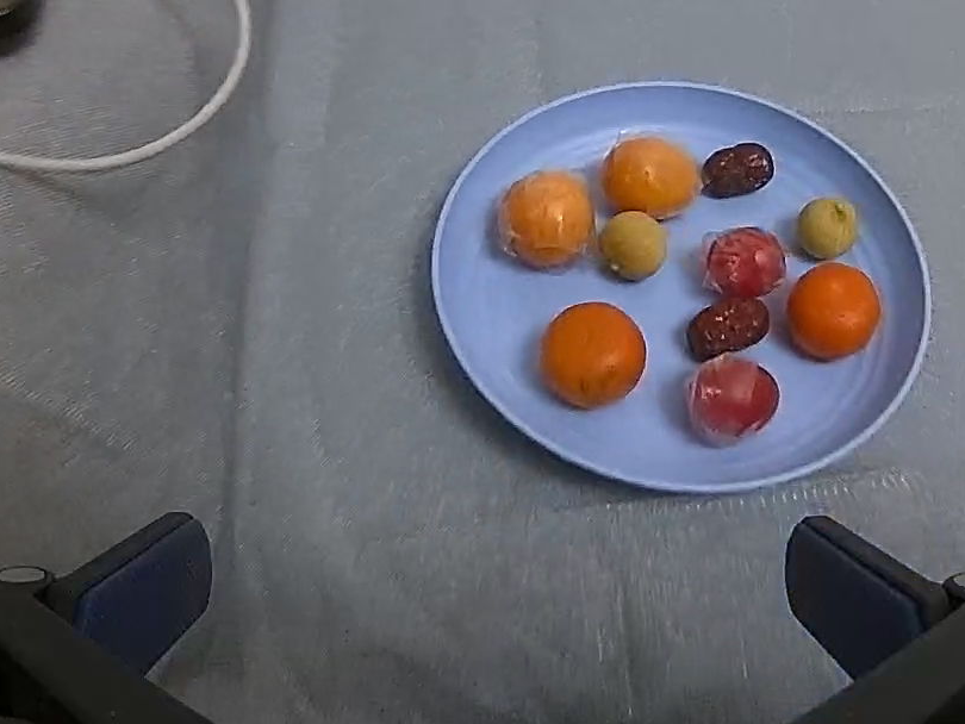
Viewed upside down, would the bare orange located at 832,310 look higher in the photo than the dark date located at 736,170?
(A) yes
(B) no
A
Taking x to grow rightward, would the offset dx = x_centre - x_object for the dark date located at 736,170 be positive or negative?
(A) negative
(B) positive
A
